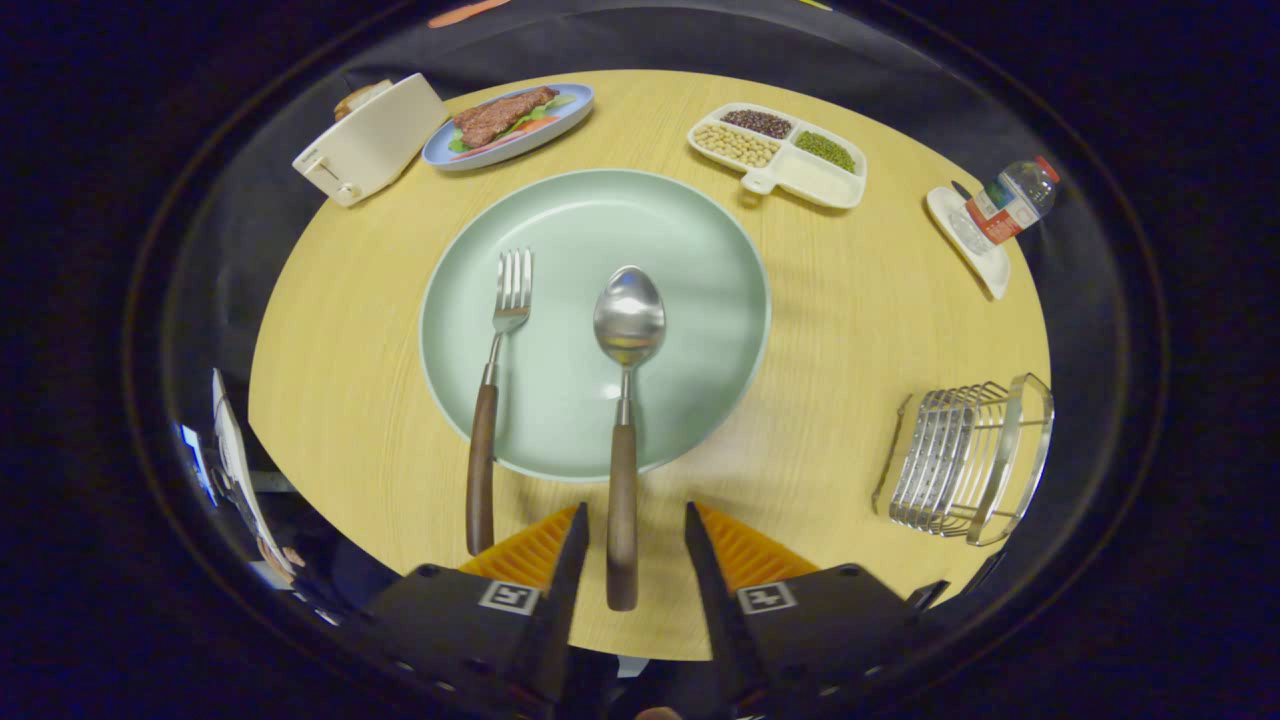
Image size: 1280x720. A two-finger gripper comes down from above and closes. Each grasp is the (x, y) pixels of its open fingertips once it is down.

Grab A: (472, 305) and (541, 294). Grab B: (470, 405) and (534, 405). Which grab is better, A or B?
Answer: B

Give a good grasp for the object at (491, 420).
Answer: [[467, 414], [538, 420]]

